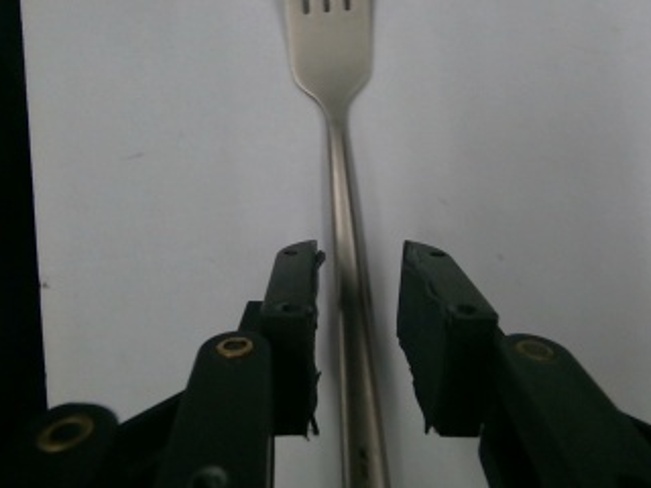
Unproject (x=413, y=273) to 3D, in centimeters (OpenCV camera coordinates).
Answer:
(1.8, 0.6, 8.8)

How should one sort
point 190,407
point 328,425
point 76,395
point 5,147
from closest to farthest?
point 190,407 → point 328,425 → point 76,395 → point 5,147

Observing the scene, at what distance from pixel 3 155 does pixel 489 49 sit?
0.622 ft

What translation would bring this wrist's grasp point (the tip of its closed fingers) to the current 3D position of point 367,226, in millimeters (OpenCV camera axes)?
(4, -11, -5)

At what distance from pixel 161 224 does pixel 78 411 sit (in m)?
0.074

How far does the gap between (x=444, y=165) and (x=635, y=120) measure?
5.7cm

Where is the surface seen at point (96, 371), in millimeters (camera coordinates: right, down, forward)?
(-65, 36, 123)

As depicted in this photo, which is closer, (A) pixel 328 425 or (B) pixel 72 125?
(A) pixel 328 425

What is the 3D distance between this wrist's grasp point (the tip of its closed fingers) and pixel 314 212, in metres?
0.020

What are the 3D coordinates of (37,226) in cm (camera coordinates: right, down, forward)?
(-8.4, -0.5, 12.6)

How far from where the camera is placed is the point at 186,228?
0.414 feet

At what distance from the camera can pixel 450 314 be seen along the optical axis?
7.4 cm

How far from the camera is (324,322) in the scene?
4.08 inches

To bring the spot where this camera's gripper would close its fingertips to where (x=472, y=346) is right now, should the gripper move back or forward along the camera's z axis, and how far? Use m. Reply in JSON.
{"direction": "back", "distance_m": 0.039}

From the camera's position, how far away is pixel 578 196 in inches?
5.04

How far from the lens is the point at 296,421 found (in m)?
0.076

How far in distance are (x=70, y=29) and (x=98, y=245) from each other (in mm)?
66

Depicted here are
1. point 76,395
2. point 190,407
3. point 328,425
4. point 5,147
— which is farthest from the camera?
point 5,147

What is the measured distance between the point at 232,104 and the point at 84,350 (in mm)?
82

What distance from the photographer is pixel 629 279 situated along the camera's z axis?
0.126 metres

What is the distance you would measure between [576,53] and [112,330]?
6.17 inches

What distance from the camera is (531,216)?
12.8 cm

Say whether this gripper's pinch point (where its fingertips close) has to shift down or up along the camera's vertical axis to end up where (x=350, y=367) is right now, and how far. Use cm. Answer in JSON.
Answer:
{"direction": "down", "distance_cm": 2.2}

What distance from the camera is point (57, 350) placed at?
0.123 metres

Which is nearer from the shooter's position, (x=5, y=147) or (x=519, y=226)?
(x=519, y=226)

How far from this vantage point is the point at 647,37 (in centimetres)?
13.1

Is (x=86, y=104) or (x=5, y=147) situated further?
(x=5, y=147)
